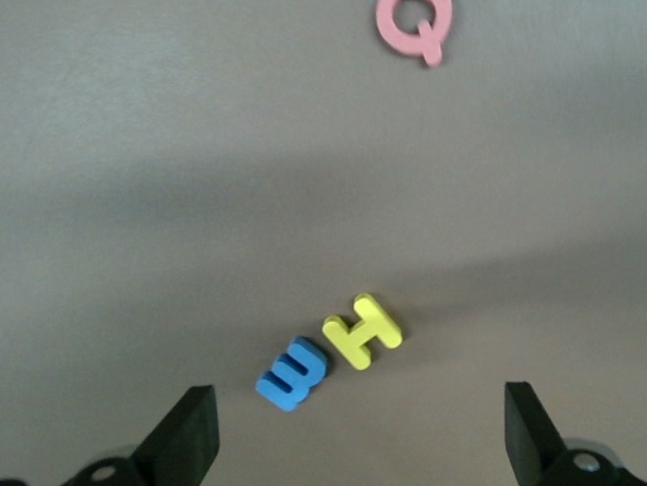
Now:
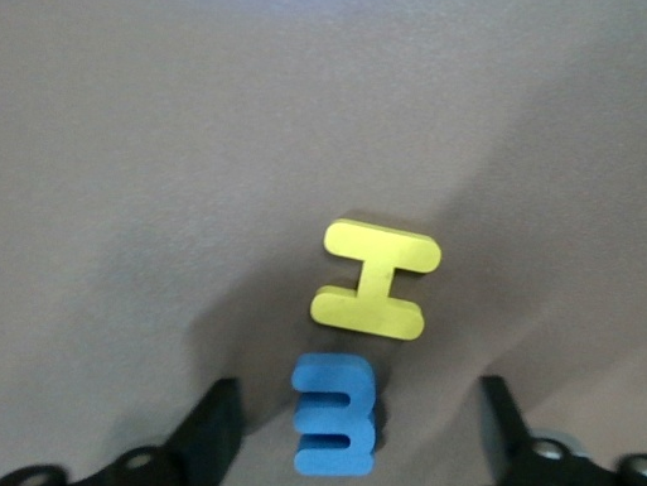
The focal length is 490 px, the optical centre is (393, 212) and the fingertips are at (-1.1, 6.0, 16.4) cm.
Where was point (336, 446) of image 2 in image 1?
[283, 389]
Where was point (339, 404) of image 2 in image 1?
[300, 372]
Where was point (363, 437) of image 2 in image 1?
[300, 394]
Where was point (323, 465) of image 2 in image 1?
[270, 393]
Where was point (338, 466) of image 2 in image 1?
[276, 398]
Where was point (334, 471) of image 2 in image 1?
[272, 399]
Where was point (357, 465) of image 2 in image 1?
[286, 404]
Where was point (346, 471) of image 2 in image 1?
[278, 403]
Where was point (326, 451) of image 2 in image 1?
[277, 388]
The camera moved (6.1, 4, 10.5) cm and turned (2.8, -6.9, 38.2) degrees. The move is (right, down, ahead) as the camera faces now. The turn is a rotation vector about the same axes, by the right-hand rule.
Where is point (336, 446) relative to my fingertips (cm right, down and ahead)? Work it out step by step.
Same point in image 1: (283, 389)
Lens distortion: small
With the camera's turn undone = (283, 389) rotated by (-2.8, 6.9, -38.2) degrees = (480, 426)
Disparity in x = 480 - 336 = 144 px
Pixels from centre = 480 - 393 = 87 px
Depth = (focal length * move right - pixels from centre * move ahead) / disparity = (490 * 6.1 - 87 * 10.5) / 144 = (2989 - 913.5) / 144 = 2075.5 / 144 = 14.4 cm
Right of the camera = (x - centre x) * depth / focal length = (336 - 393) * 14.4 / 490 = -1.7 cm
Down from the camera = (y - centre y) * depth / focal length = (446 - 212) * 14.4 / 490 = 6.9 cm
Offset = (right, down, depth) - fingertips = (-1.7, 6.9, 14.4) - (-1.1, 6.0, 16.4) = (-0.6, 0.9, -2.0) cm
Between the fingers? yes
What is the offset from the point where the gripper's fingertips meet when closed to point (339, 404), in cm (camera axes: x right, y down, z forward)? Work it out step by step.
Same point in image 1: (300, 372)
Lens distortion: small
With the camera's turn undone = (300, 372) rotated by (-2.8, 6.9, -38.2) degrees = (483, 402)
Disparity in x = 483 - 339 = 144 px
Pixels from centre = 483 - 393 = 90 px
Depth = (focal length * move right - pixels from centre * move ahead) / disparity = (490 * 6.1 - 90 * 10.5) / 144 = (2989 - 945) / 144 = 2044 / 144 = 14.2 cm
Right of the camera = (x - centre x) * depth / focal length = (339 - 393) * 14.2 / 490 = -1.6 cm
Down from the camera = (y - centre y) * depth / focal length = (404 - 212) * 14.2 / 490 = 5.6 cm
Offset = (right, down, depth) - fingertips = (-1.6, 5.6, 14.2) - (-1.1, 6.0, 16.4) = (-0.5, -0.4, -2.2) cm
Between the fingers? yes
